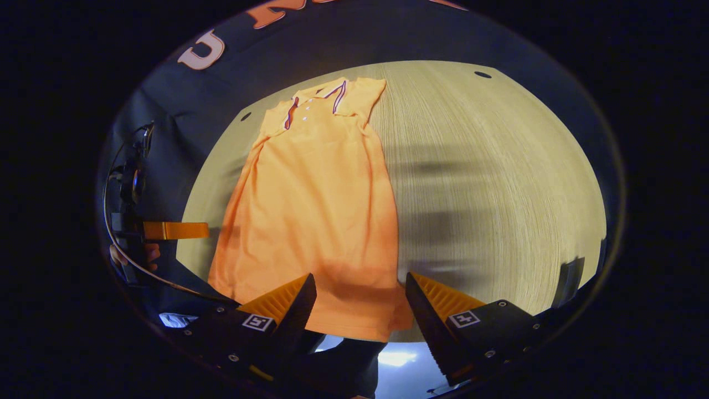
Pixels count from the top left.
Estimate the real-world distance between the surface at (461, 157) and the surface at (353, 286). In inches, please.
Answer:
About 8.7 inches, straight-line.
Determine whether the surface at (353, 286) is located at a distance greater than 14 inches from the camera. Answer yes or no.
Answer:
No
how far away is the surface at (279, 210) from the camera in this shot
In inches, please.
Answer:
Close to 9.5 inches.
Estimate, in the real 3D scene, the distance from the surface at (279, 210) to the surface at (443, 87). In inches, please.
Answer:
Just about 16.7 inches.
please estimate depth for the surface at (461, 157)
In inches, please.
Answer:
I'd estimate 7.8 inches.
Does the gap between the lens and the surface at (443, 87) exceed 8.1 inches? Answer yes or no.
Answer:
Yes
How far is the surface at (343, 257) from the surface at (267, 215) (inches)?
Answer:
5.5 inches
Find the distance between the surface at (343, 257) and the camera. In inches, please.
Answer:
About 7.4 inches from the camera.
